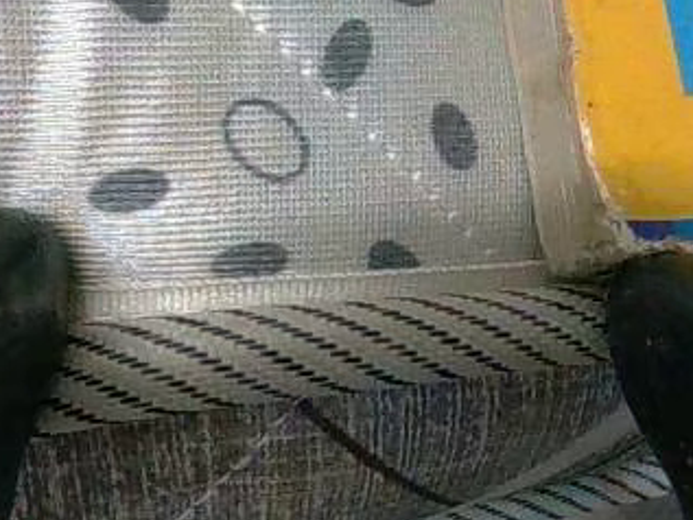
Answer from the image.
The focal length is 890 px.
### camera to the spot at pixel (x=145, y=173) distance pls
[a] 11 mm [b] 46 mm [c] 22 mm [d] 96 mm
[d]

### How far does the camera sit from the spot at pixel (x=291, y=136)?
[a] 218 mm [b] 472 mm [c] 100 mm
[c]

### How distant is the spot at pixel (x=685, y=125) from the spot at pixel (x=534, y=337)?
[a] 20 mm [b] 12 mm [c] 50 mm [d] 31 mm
[d]

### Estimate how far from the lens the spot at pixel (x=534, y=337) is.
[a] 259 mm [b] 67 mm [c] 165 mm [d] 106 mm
[d]

